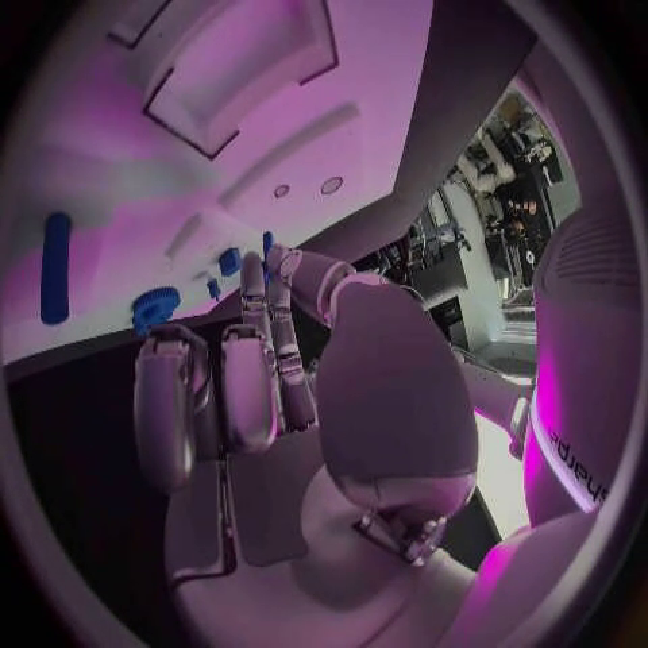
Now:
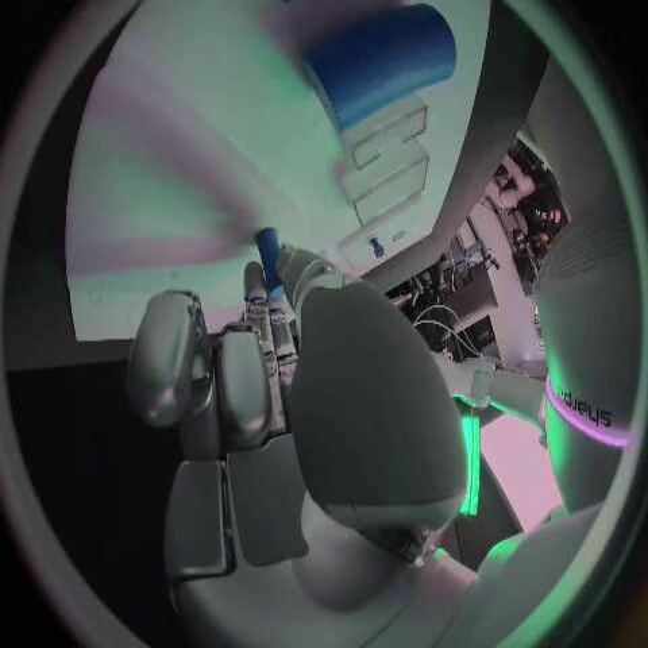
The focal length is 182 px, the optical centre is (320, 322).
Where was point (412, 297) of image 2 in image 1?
[379, 272]
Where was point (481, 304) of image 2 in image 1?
[450, 284]
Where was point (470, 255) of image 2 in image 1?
[442, 234]
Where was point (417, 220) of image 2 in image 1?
[368, 166]
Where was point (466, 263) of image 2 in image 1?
[437, 242]
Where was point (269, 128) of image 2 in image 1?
out of view
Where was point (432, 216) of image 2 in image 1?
[393, 165]
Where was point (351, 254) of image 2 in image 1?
[257, 216]
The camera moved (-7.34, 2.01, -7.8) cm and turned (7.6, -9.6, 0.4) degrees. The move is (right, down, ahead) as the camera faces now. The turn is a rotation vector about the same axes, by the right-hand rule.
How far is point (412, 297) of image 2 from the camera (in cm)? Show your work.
In image 1: (379, 272)
Lens distortion: too large to triangulate
Estimated depth ≈ 146.4 cm
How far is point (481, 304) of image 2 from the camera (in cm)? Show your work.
In image 1: (450, 284)
Lens distortion: too large to triangulate
Estimated depth ≈ 112.0 cm
